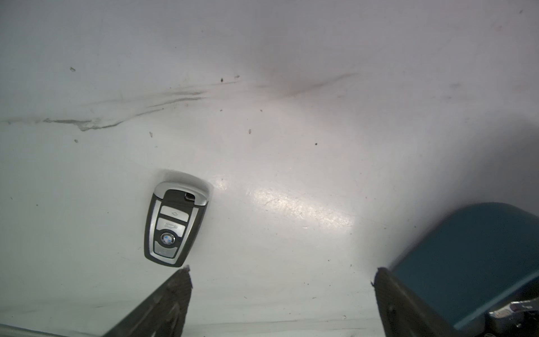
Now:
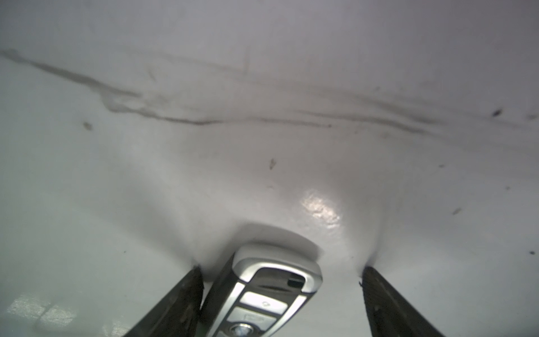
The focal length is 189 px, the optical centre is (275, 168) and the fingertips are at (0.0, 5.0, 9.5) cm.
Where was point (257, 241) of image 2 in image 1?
[167, 180]
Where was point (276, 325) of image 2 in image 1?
[186, 231]
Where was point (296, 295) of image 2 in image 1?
[192, 207]
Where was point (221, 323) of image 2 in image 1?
[154, 232]
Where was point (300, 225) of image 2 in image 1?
[182, 164]
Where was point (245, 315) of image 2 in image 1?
[166, 224]
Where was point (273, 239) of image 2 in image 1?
[175, 179]
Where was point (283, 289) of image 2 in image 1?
[183, 202]
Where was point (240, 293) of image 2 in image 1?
[159, 207]
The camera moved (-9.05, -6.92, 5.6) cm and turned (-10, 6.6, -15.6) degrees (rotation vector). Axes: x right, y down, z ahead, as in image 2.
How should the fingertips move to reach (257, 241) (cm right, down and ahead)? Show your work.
In image 1: (167, 180)
Lens distortion: small
Corrected for the turn = (167, 180) rotated by (10, -6.6, 15.6) degrees = (139, 111)
Parallax in y = 111 − 241 = -130 px
Pixels from centre = 111 − 168 = -57 px
Depth = (focal length × move down − pixels from centre × move ahead) / parallax = (189 × (-6.92) − (-57) × 5.6) / (-130) = (-1307.88 − (-319.2)) / (-130) = -988.68 / (-130) = 7.6 cm
Right of the camera ≈ -0.8 cm
Down from the camera ≈ 2.7 cm
Offset = (right, down, depth) − fingertips = (-0.8, 2.7, 7.6) − (0.0, 5.0, 9.5) = (-0.8, -2.3, -1.9) cm
Is that point where the fingertips would close? no
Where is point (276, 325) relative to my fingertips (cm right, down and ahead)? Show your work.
In image 1: (186, 231)
Lens distortion: small
Corrected for the turn = (186, 231) rotated by (10, -6.6, 15.6) degrees = (151, 170)
Parallax in y = 170 − 325 = -155 px
Pixels from centre = 170 − 168 = 2 px
Depth = (focal length × move down − pixels from centre × move ahead) / parallax = (189 × (-6.92) − 2 × 5.6) / (-155) = (-1307.88 − 11.2) / (-155) = -1319.08 / (-155) = 8.5 cm
Right of the camera ≈ 0.0 cm
Down from the camera ≈ 6.6 cm
Offset = (right, down, depth) − fingertips = (0.0, 6.6, 8.5) − (0.0, 5.0, 9.5) = (0.0, 1.6, -1.0) cm
Is that point where the fingertips would close? yes
